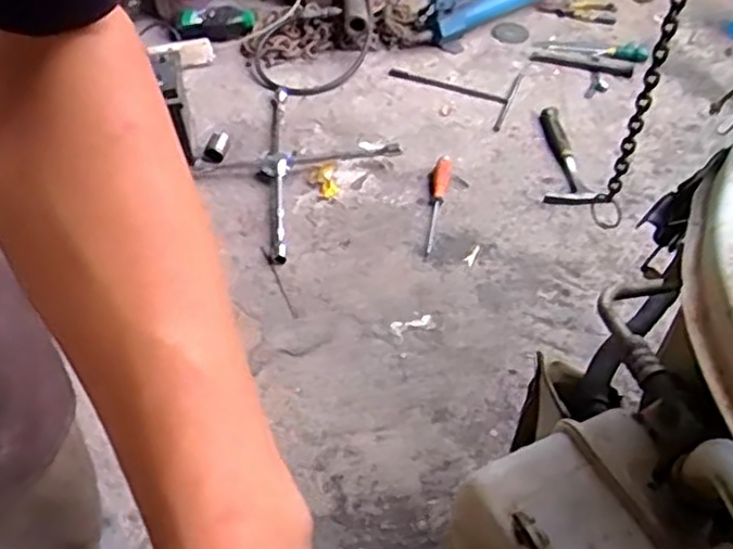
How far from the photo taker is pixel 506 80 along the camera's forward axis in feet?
6.272

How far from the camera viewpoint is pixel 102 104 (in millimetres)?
255

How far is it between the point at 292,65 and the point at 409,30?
13.68 inches

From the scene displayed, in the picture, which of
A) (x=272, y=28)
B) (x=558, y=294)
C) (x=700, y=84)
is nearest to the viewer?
(x=558, y=294)

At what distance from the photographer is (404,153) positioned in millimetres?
1691

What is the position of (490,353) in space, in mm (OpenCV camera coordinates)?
(216, 137, 1312)

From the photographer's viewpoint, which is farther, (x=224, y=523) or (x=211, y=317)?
(x=211, y=317)

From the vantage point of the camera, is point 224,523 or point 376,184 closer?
point 224,523

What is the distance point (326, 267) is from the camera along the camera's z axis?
1.492 metres

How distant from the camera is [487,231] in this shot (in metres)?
1.529

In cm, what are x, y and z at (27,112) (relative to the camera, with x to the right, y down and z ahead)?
(-11.3, -5.4, 25.3)

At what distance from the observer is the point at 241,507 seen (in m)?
0.235

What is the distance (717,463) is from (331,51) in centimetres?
181.1

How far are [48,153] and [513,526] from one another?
0.321 meters

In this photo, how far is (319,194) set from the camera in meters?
1.636

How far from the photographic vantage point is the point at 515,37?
81.26 inches

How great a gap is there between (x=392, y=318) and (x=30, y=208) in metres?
1.138

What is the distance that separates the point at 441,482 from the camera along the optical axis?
1145 millimetres

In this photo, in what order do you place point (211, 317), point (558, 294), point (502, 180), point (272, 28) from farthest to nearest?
point (272, 28) > point (502, 180) > point (558, 294) > point (211, 317)

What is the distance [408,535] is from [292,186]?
82.1 cm

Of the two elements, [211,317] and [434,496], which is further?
[434,496]

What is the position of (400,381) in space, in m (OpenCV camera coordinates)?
(0.058, 0.183, 1.292)

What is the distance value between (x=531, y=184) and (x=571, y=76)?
0.429 metres
